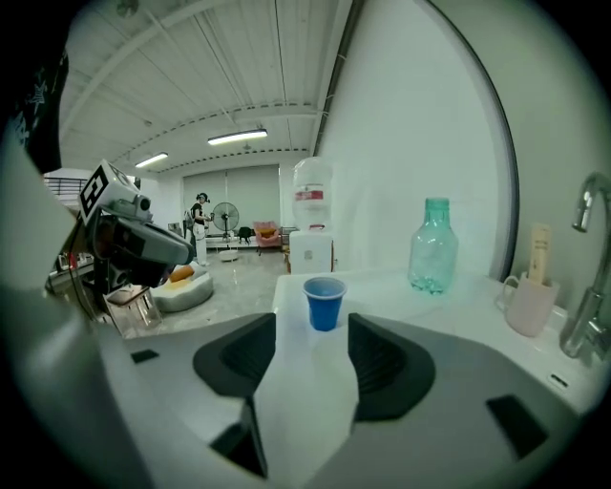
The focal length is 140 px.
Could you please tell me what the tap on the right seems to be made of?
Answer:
Shiny metal
Estimate the depth separation of the green bottle at 433,245 relative to the blue cup at 325,303. (Unit: centimeters)
Answer:
Approx. 8cm
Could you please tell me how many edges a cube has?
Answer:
A cube has twelve edges.
The spot at pixel 227,264 nearer to the lens than the spot at pixel 248,286? Answer yes or no.
Answer:
No
Guess how far the spot at pixel 380,326 is from the lens. (Unit: centimeters)
Answer:
Approx. 8cm
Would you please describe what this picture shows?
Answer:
A gripper reaches over a white counter with a blue cup, a green bottle, a mug and a tap, while a large room with a water dispenser, a fan and a person is visible behind.
Out of the spot at pixel 300,144 and the spot at pixel 280,127, which is closer in?
Answer:
The spot at pixel 280,127
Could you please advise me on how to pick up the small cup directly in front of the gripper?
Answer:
Close the jaws gently around its sides and keep it upright, as it looks light and could be crushed or tipped.
